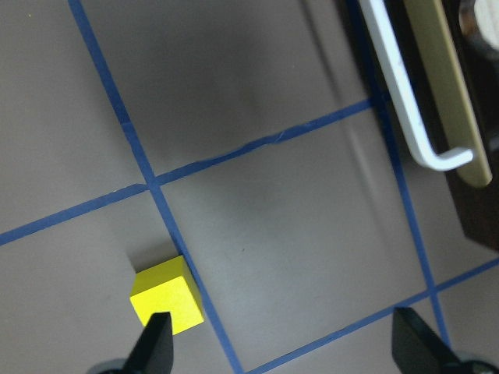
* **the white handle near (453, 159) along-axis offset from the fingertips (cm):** 11
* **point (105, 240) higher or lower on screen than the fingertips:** higher
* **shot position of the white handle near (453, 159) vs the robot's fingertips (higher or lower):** higher
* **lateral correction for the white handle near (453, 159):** right
